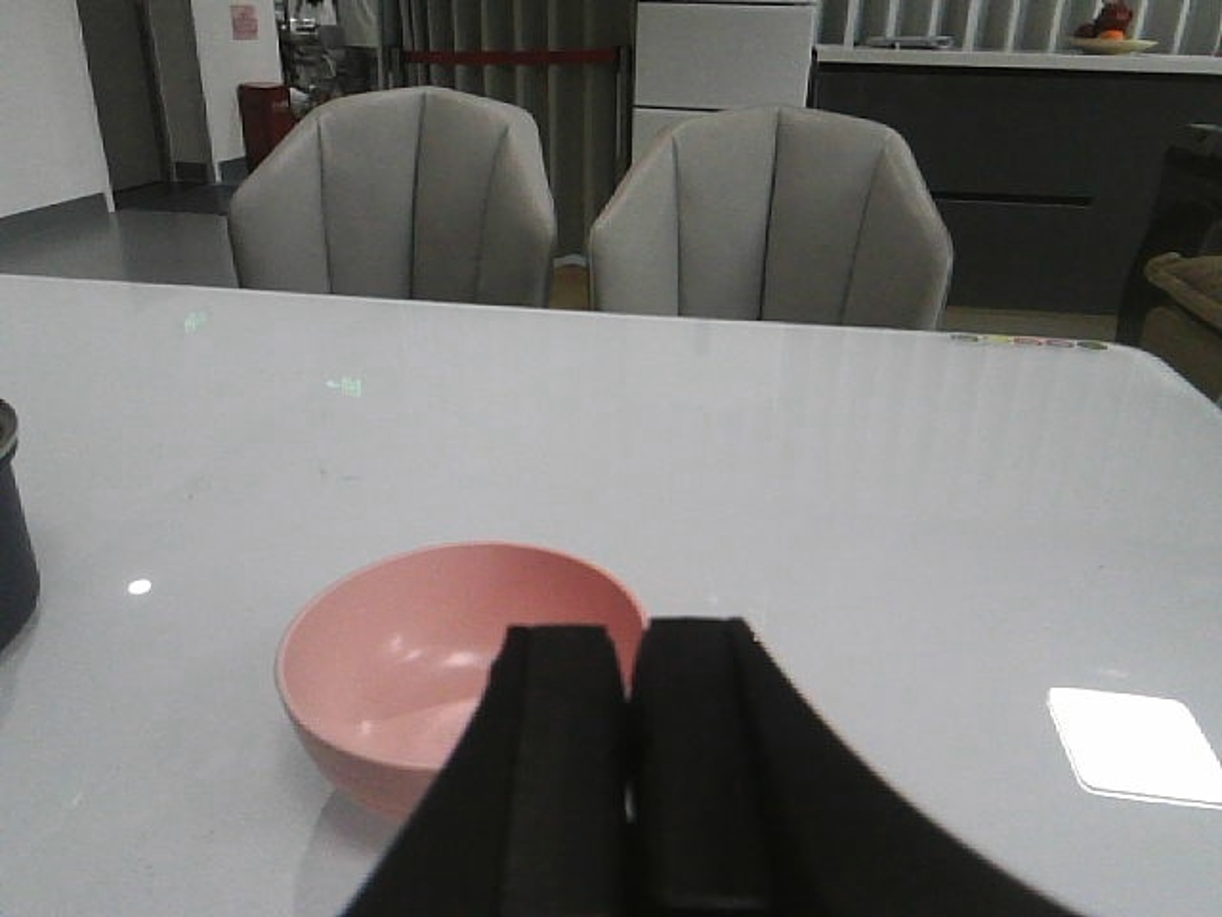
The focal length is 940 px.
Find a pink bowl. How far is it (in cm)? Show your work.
Location: (384, 660)
Edges: (301, 741), (590, 566)
Size in pixels = sqrt((590 - 301)**2 + (741 - 566)**2) = 338 px
True size ~ 13.0 cm
Depth = focal length * true size / size in pixels = 940 * 13.0 / 338 = 36.2 cm
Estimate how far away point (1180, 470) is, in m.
0.62
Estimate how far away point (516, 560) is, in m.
0.40
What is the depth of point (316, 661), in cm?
34.9
